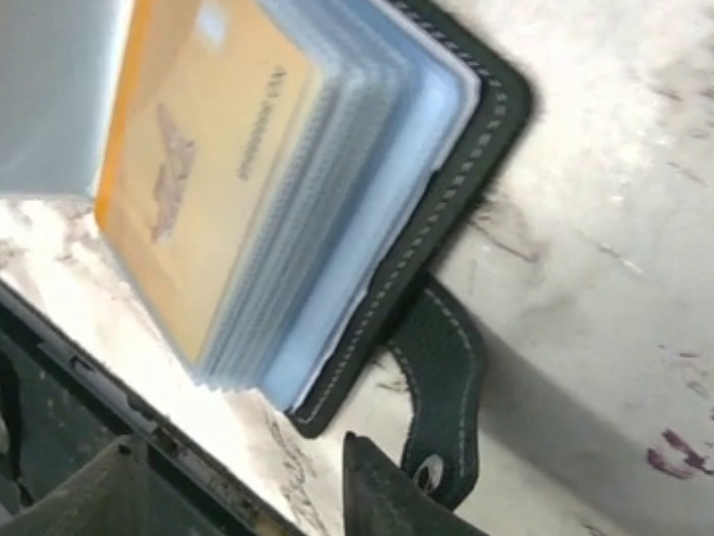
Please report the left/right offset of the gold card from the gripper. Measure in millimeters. 5 mm left.
